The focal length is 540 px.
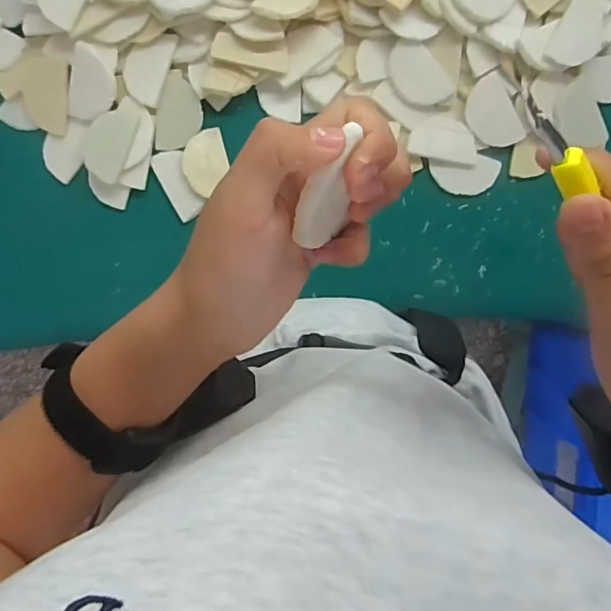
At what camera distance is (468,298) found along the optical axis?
51.8cm

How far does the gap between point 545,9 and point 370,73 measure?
6.31 inches

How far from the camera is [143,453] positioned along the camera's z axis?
0.261 meters

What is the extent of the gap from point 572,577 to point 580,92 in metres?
0.445

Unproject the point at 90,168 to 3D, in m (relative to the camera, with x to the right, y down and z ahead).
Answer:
(-0.200, -0.129, 0.481)

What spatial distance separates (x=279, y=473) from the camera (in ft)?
0.624

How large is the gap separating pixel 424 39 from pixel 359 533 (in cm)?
43.3

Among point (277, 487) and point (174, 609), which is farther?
point (277, 487)

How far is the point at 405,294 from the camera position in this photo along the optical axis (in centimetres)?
51.9

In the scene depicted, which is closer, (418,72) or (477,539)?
(477,539)

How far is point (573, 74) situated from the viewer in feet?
1.598

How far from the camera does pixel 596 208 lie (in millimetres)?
187

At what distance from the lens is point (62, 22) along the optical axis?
427mm

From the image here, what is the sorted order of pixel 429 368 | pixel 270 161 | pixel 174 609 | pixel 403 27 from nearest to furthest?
pixel 174 609, pixel 270 161, pixel 429 368, pixel 403 27

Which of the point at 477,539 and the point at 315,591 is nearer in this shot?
the point at 315,591

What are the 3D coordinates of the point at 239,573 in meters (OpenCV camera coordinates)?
(-0.019, 0.076, 0.162)

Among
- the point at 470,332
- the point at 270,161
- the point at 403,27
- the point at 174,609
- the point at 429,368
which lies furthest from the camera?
the point at 470,332

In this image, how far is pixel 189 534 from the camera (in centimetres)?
17.1

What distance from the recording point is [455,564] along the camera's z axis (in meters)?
0.183

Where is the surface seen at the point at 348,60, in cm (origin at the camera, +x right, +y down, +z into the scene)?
(3.9, -23.0, 47.9)

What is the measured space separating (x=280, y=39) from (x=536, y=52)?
0.737 feet

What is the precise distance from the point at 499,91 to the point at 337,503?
17.15 inches
